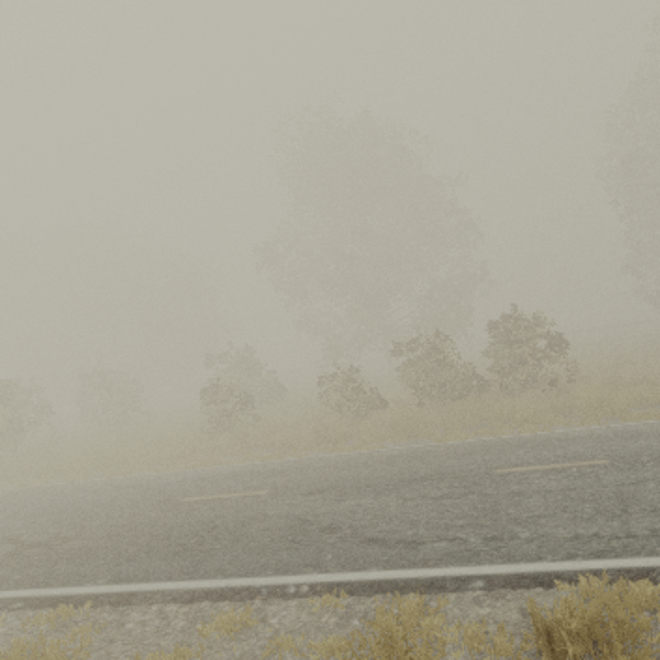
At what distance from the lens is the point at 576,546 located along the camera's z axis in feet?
21.6

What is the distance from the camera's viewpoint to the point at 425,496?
30.1ft

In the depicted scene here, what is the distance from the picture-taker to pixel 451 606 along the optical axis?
19.9 ft

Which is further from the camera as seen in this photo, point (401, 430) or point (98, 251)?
point (98, 251)

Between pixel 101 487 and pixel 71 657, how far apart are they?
8.67 meters

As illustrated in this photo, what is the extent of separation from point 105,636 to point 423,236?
113 ft

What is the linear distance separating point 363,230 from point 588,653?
3176 centimetres

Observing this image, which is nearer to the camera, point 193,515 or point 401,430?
point 193,515

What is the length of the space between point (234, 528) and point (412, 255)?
3451 cm

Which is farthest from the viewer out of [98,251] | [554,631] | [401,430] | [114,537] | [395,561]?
[98,251]

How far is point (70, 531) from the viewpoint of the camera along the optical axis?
10.6 m

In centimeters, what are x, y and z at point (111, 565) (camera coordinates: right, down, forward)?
(-301, 324, 859)

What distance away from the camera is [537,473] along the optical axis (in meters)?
9.35

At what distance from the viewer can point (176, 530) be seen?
965 cm

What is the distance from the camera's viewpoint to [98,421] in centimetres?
3174

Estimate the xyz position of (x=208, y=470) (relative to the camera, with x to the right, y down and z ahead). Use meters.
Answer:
(-2.93, 3.38, 14.89)

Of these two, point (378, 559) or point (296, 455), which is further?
point (296, 455)

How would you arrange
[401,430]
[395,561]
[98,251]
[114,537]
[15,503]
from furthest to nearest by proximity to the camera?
[98,251] → [401,430] → [15,503] → [114,537] → [395,561]

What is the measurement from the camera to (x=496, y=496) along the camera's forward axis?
338 inches

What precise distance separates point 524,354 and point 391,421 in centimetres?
549
